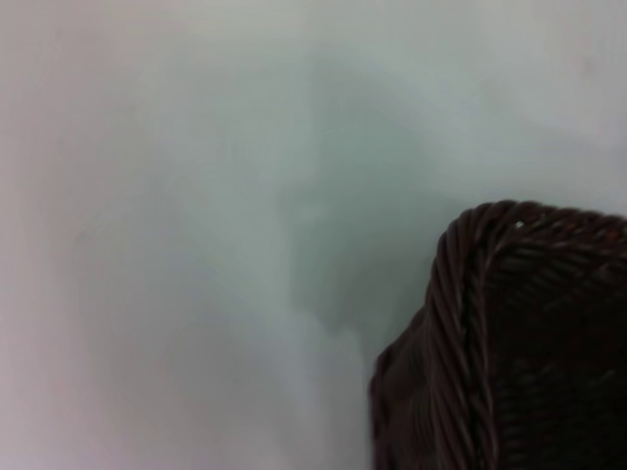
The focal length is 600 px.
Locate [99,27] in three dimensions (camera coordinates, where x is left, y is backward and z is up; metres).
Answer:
(0.106, -0.307, 0.107)

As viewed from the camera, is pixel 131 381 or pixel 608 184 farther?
pixel 608 184

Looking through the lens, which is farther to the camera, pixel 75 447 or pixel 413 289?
pixel 413 289

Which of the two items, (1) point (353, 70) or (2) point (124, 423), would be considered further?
(1) point (353, 70)

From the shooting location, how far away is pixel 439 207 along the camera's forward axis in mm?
332

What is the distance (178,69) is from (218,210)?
8.0cm

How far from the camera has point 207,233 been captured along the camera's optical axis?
28.8 centimetres

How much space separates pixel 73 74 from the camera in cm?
29.5

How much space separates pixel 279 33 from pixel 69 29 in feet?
0.362

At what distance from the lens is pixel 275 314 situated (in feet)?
0.936

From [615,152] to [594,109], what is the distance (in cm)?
3.1

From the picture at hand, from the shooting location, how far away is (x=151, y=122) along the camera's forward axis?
0.979 feet

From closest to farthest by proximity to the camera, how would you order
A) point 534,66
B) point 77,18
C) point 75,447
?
point 75,447 → point 77,18 → point 534,66

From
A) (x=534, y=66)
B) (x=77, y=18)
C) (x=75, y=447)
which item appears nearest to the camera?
(x=75, y=447)

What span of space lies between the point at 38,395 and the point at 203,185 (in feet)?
0.388

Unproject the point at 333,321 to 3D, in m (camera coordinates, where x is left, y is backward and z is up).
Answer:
(-0.013, -0.293, -0.041)

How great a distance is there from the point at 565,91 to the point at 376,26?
13.1 cm

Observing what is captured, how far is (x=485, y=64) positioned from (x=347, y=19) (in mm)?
91

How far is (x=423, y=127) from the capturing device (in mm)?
346

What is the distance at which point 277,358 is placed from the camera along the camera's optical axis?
27.9cm

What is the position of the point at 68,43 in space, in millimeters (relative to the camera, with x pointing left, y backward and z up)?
(118, -299, 97)

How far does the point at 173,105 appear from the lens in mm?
305

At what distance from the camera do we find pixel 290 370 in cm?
27.9
